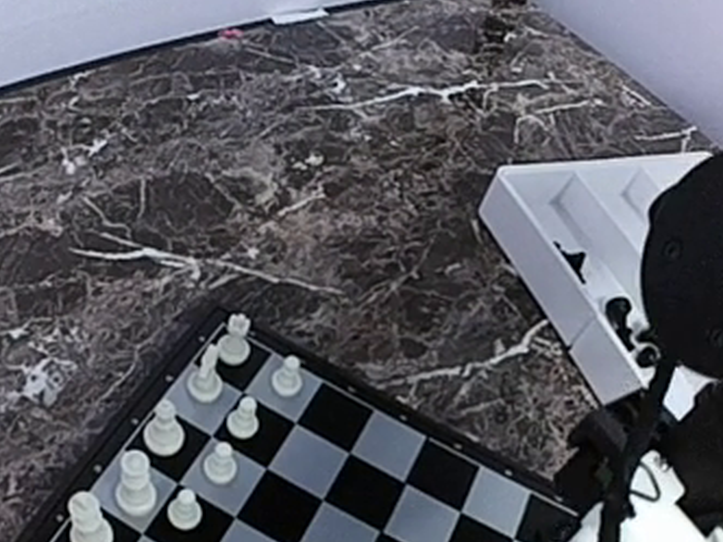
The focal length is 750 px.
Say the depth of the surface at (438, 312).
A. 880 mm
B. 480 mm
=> B. 480 mm
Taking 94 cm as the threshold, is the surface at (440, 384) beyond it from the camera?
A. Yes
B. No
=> B. No
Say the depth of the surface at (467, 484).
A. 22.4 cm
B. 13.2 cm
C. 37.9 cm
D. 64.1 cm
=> C. 37.9 cm
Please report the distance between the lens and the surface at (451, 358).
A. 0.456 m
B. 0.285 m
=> A. 0.456 m
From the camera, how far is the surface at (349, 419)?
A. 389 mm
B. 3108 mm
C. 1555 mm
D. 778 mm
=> A. 389 mm
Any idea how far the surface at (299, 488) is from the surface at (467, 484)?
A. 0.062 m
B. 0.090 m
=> B. 0.090 m
